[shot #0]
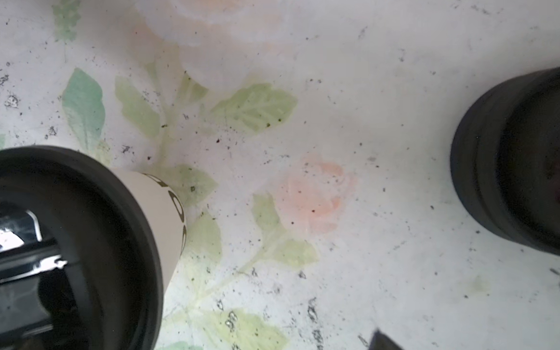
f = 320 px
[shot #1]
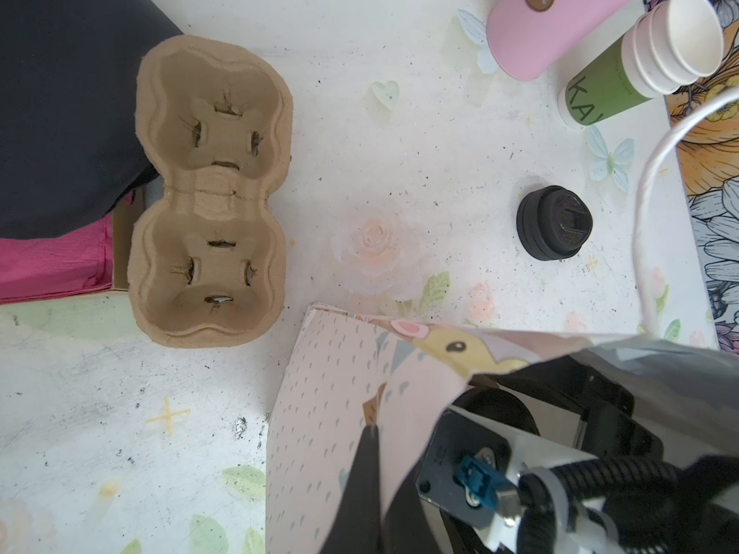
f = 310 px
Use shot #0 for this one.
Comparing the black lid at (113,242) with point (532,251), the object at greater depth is point (532,251).
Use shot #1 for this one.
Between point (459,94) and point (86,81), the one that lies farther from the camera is point (459,94).
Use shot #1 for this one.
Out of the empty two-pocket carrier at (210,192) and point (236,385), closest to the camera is the empty two-pocket carrier at (210,192).
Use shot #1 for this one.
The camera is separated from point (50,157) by 22.6cm.
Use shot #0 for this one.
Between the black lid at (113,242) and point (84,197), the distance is 1.6cm.
